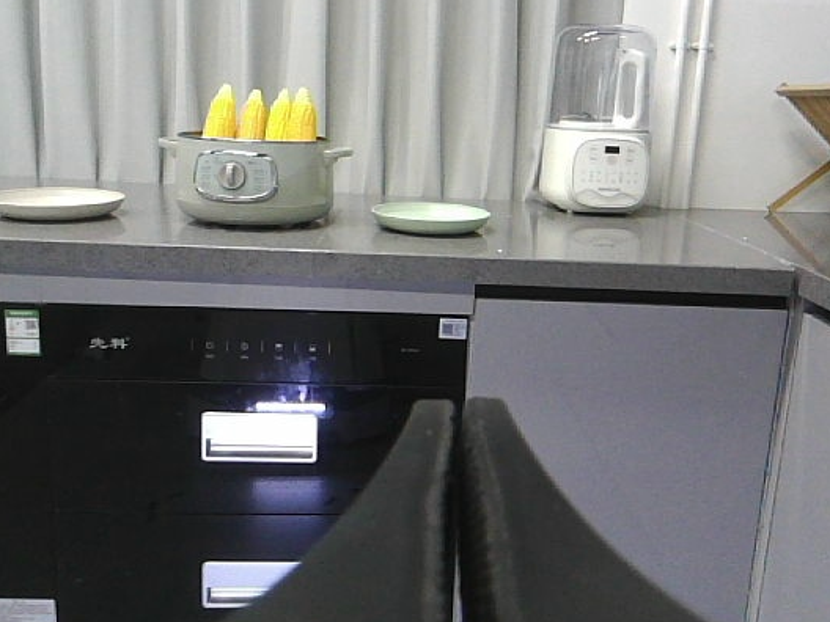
- What depth would a depth sensor at the camera report for the white blender seen at column 596, row 139, in metres? Format: JSON
- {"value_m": 1.48}
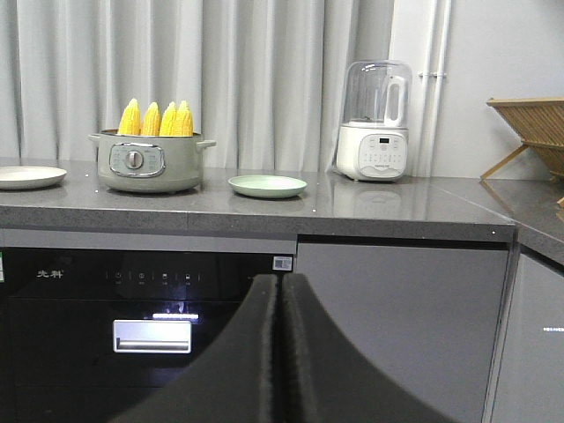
- What depth would a depth sensor at the camera report for the white plate seen at column 238, row 182, in metres? Format: JSON
- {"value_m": 1.12}
